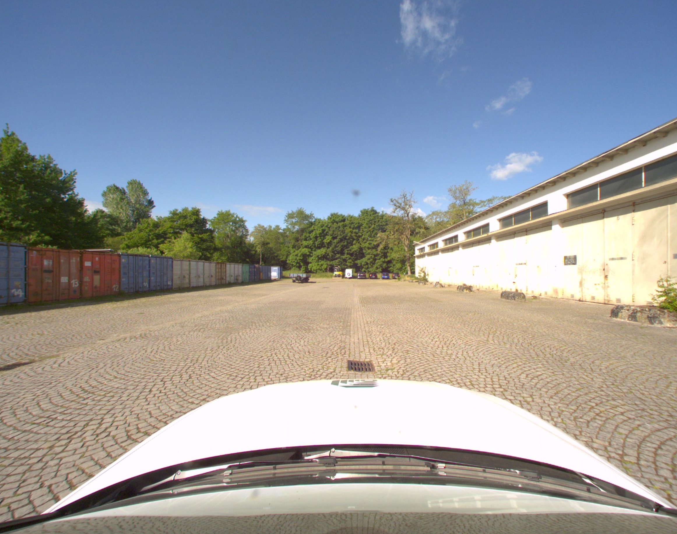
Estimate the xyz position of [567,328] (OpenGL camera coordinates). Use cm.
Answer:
(557, -148, -661)

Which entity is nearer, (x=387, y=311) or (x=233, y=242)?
(x=387, y=311)

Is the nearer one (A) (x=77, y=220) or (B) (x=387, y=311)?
(B) (x=387, y=311)

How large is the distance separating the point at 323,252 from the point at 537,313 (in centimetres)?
6312

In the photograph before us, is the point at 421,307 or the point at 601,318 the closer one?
the point at 601,318

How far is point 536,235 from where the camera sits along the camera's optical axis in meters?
14.6

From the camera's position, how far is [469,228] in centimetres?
2291

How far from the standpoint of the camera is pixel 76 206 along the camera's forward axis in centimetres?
3285

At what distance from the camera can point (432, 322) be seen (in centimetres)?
811

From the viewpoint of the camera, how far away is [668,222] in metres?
8.32

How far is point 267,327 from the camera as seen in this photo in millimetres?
7774

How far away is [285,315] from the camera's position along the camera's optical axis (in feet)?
32.6

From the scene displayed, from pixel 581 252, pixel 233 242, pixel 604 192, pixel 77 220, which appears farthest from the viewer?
pixel 233 242

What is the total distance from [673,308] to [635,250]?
3.96 metres

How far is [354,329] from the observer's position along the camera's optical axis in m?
7.71

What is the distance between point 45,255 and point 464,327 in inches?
714

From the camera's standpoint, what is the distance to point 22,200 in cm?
2793

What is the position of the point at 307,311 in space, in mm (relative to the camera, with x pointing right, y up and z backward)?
(-1169, -1704, -10944)

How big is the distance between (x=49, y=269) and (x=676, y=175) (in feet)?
80.5

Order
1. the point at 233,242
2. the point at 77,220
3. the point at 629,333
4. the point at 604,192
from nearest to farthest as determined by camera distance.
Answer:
the point at 629,333
the point at 604,192
the point at 77,220
the point at 233,242

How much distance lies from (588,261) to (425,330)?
30.7ft

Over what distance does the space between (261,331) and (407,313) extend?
524 cm

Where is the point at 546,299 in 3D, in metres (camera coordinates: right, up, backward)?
(9.49, -1.48, -12.48)
